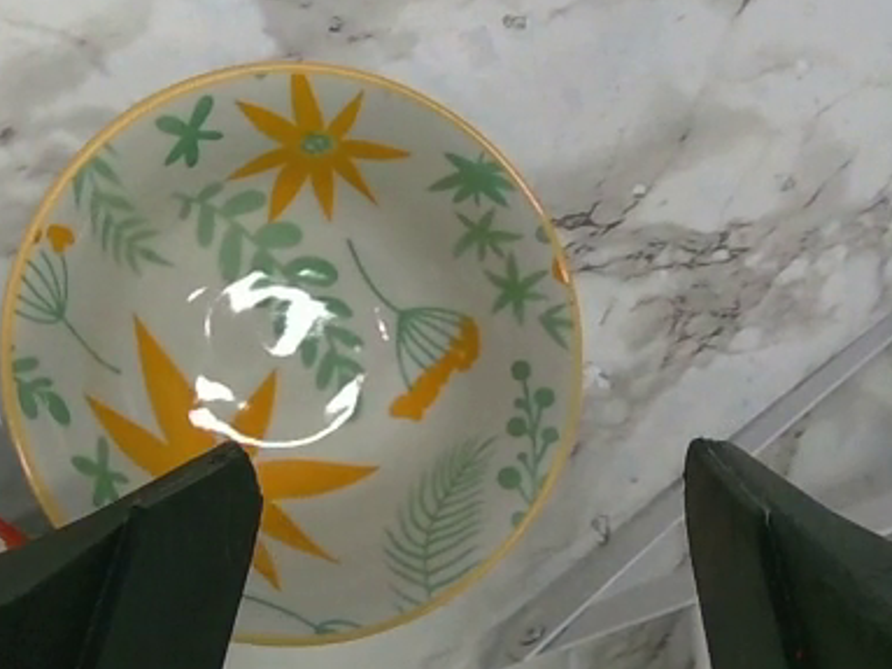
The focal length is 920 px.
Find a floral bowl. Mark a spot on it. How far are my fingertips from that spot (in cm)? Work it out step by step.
Where the fingertips would meet: pixel (469, 461), depth ≈ 14.9 cm
Floral bowl: pixel (285, 264), depth ≈ 23.1 cm
Ahead = object depth − fingertip depth = 23.1 − 14.9 = 8.2 cm
Right of the fingertips ≈ -5.1 cm
Down from the fingertips ≈ -4.0 cm
Straight-line distance = √(ahead² + right² + down²) = √(8.2² + (-5.1)² + (-4.0)²) = 10.5 cm
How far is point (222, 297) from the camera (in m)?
0.225
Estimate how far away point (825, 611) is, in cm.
8.7
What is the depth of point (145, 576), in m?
0.103
